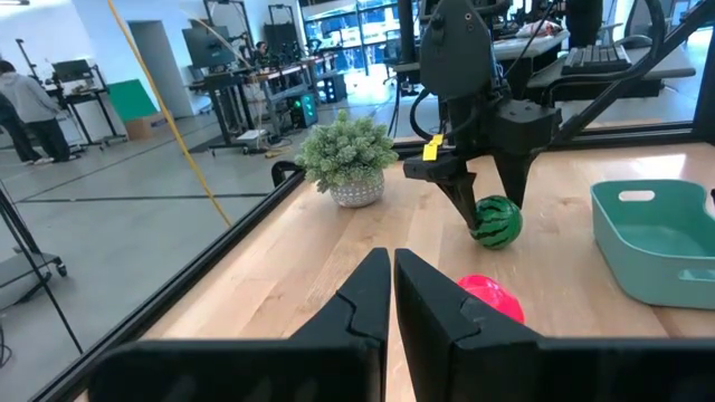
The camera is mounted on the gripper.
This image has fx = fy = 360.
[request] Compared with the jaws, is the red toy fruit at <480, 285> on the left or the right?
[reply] right
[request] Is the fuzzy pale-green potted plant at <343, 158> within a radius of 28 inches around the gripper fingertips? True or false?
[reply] true
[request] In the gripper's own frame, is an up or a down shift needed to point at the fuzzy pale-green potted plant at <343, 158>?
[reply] down
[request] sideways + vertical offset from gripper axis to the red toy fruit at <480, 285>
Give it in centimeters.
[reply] 9.1 to the right and 11.3 down
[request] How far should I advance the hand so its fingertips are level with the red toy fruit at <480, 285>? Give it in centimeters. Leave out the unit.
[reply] 16.8
